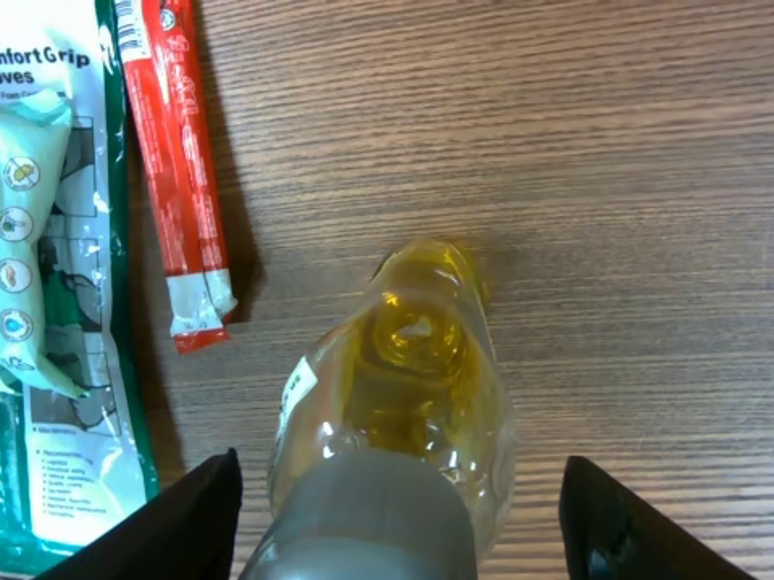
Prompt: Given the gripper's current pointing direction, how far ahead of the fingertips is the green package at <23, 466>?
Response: about 11 cm

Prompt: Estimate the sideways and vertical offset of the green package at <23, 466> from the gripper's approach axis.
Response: left 18 cm; down 11 cm

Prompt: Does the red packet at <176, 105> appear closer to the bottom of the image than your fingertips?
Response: no

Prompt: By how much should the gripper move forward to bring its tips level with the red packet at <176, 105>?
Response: about 14 cm

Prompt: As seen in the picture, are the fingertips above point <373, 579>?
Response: yes

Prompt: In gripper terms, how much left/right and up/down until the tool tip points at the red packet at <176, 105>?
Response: left 9 cm; up 5 cm

